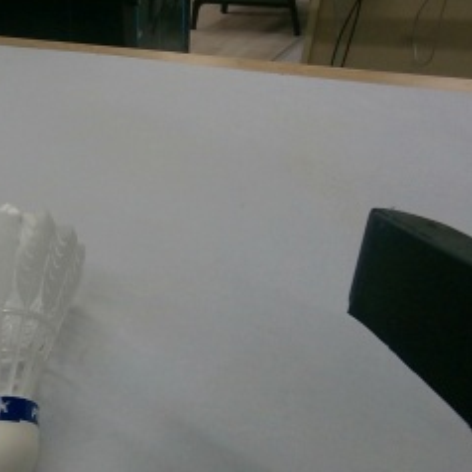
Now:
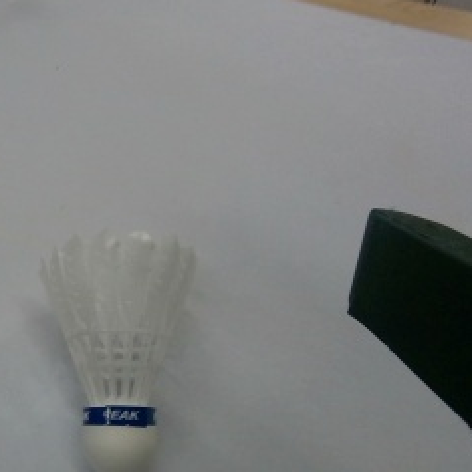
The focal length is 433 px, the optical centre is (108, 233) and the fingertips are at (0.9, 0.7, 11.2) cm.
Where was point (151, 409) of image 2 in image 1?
[29, 402]
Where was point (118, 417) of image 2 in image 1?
out of view
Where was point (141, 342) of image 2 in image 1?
[11, 322]
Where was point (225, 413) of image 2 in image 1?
[126, 411]
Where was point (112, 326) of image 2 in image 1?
out of view
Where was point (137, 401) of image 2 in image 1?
[10, 392]
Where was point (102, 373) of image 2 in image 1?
out of view
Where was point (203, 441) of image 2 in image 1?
[101, 444]
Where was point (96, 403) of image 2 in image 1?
out of view
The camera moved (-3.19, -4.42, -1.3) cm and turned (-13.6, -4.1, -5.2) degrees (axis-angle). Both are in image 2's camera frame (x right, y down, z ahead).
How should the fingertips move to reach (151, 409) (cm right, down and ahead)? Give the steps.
In image 1: (29, 402)
Lens distortion: small
Without the rotation = (29, 402) rotated by (13.6, 4.1, 5.2) degrees = (55, 285)
Disparity in y = 285 - 409 = -124 px
Pixels from centre = 285 - 233 = 52 px
Depth = (focal length * move down - pixels from centre * move ahead) / disparity = (433 * (-4.42) - 52 * (-1.3)) / (-124) = (-1913.86 - (-67.6)) / (-124) = -1846.26 / (-124) = 14.9 cm
Right of the camera = (x - centre x) * depth / focal length = (151 - 108) * 14.9 / 433 = 1.5 cm
Down from the camera = (y - centre y) * depth / focal length = (409 - 233) * 14.9 / 433 = 6.1 cm
Offset = (right, down, depth) - fingertips = (1.5, 6.1, 14.9) - (0.9, 0.7, 11.2) = (0.6, 5.4, 3.7) cm
Between the fingers? no
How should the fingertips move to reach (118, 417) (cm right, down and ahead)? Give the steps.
In image 1: out of view, so can't triangulate
Estimated depth ≈ 14.2 cm
Right of the camera = (x - centre x) * depth / focal length = (118 - 108) * 14.2 / 433 = 0.3 cm
Down from the camera = (y - centre y) * depth / focal length = (417 - 233) * 14.2 / 433 = 6.0 cm
Offset = (right, down, depth) - fingertips = (0.3, 6.0, 14.2) - (0.9, 0.7, 11.2) = (-0.6, 5.3, 3.0) cm
Between the fingers? no
